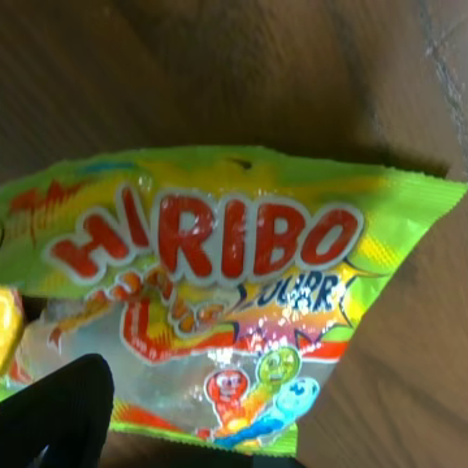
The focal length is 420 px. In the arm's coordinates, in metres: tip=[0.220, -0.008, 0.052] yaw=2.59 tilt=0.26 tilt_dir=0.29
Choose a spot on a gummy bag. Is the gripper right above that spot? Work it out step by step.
Gummy bag: pixel (221, 251)
Spot straight below the gripper: (319, 252)
Error right in the picture ≈ -0.028 m
Error up in the picture ≈ 0.007 m
Picture right, in the arm's axes = (cos(yaw), sin(yaw)) = (cos(2.59), sin(2.59)) = (-0.852, 0.524)
Picture up, in the arm's axes = (-sin(yaw), cos(yaw)) = (-0.524, -0.852)
Move = error right × picture right + error up × picture up = -0.028 × (-0.852, 0.524) + 0.007 × (-0.524, -0.852) = (0.020, -0.021) m
Goal = tip + move = (0.220, -0.008) + (0.020, -0.021) = (0.240, -0.029) m
Distance to move = √(0.020² + (-0.021)²) = 0.029 m
Lined up (within 0.02 m)? 0.029 ≥ 0.02, so no
